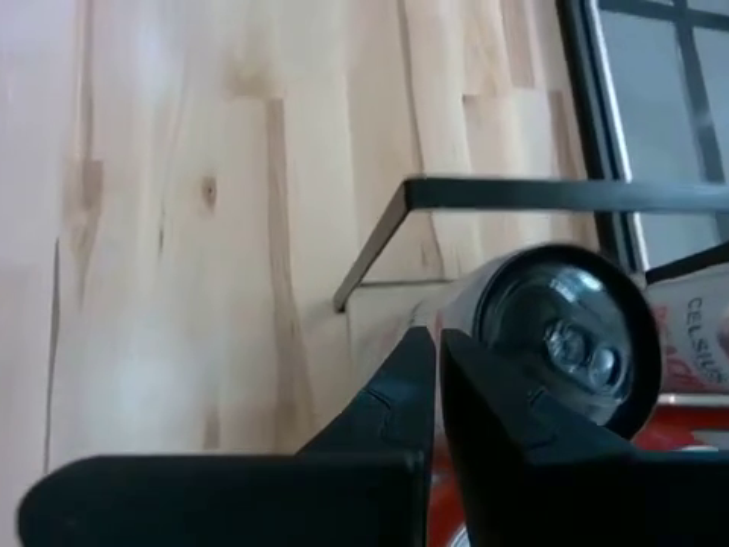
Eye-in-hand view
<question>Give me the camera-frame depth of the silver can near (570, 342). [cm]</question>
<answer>approx. 13 cm</answer>
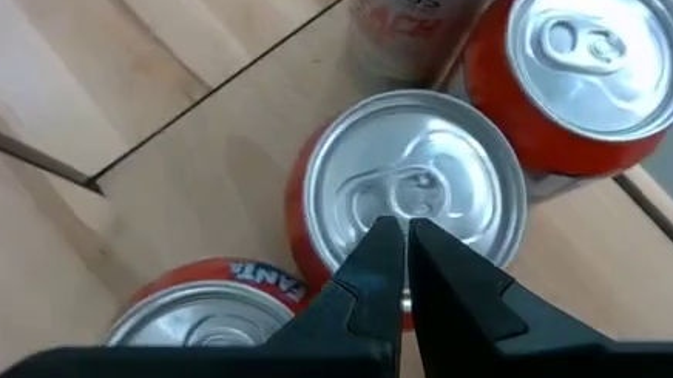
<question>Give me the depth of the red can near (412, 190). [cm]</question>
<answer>approx. 12 cm</answer>
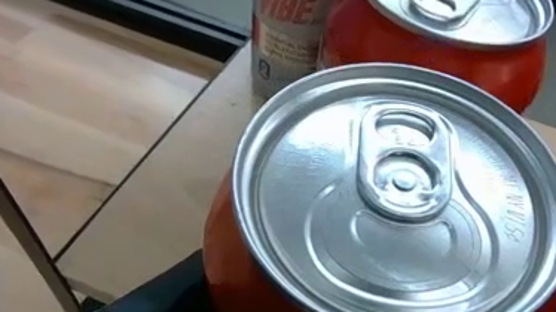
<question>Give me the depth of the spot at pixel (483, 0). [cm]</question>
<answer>approx. 13 cm</answer>
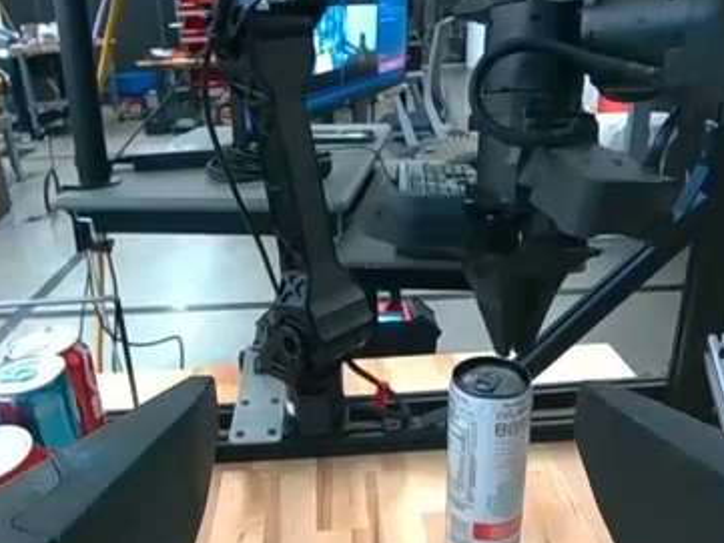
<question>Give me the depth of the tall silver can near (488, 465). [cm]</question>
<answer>approx. 44 cm</answer>
